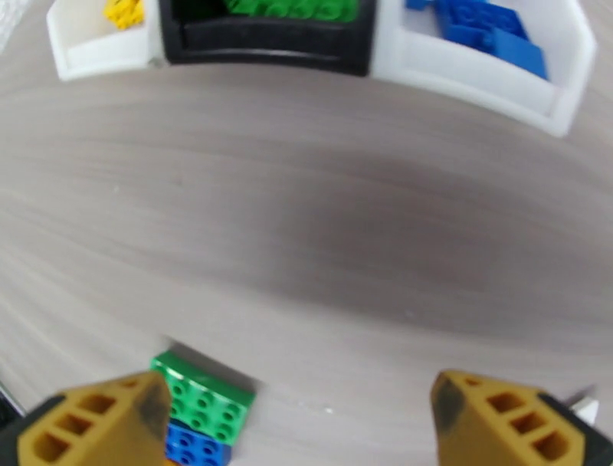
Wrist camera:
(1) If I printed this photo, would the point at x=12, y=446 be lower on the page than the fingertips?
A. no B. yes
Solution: B
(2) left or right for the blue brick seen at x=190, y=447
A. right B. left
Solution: B
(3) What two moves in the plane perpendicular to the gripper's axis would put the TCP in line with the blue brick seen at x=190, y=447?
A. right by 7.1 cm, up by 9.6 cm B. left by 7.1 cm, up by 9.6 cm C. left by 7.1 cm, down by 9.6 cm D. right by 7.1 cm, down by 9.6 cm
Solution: C
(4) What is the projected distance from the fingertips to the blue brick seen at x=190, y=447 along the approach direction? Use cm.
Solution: 1.7 cm
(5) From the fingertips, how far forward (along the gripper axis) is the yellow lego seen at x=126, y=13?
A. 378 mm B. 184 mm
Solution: B
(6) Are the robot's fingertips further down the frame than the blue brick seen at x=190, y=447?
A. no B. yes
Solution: A
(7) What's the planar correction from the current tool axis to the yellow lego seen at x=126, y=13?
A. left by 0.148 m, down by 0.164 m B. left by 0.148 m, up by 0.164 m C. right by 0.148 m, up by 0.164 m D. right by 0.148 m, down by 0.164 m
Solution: B
